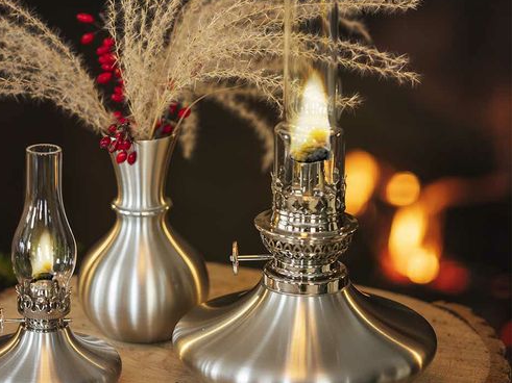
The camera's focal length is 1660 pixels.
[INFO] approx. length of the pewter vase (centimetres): 15.0
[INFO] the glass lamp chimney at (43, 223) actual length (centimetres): 9.6
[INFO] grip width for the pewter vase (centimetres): 8.6
